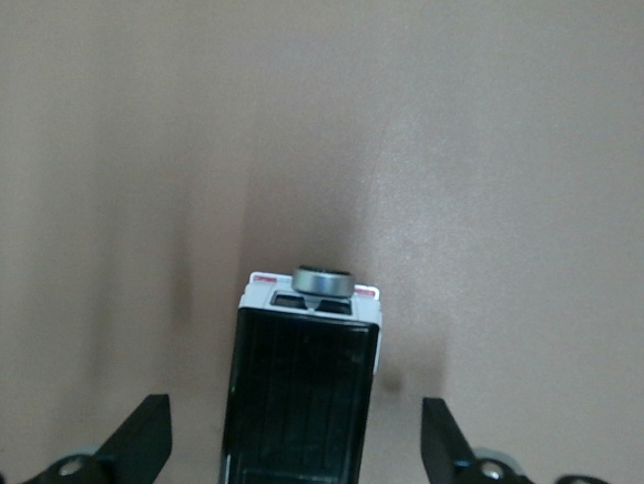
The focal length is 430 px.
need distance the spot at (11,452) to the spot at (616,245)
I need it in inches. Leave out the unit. 10.7
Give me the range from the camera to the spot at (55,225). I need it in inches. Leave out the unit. 7.0
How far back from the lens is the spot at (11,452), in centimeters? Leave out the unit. 17.9
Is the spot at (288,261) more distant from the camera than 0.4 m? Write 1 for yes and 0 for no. 0
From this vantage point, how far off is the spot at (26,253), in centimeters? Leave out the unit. 17.9
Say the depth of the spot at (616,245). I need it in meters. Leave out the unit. 0.183
